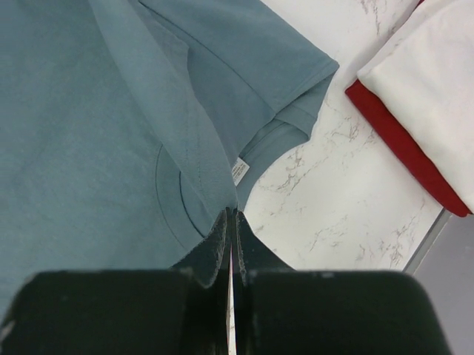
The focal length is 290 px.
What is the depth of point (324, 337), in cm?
2.9
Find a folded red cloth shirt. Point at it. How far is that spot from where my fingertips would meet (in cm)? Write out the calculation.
Where the fingertips would meet: pixel (231, 218), depth: about 14.9 cm
Folded red cloth shirt: pixel (400, 138), depth: about 32.8 cm
Forward = object depth - fingertip depth = 32.8 - 14.9 = 17.9 cm
Right of the fingertips: about 19.0 cm
Down from the fingertips: about -6.6 cm
Distance = sqrt(forward^2 + right^2 + down^2) = sqrt(17.9^2 + 19.0^2 + (-6.6)^2) = 26.9 cm
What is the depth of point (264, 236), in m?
0.319
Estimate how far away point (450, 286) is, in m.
0.381
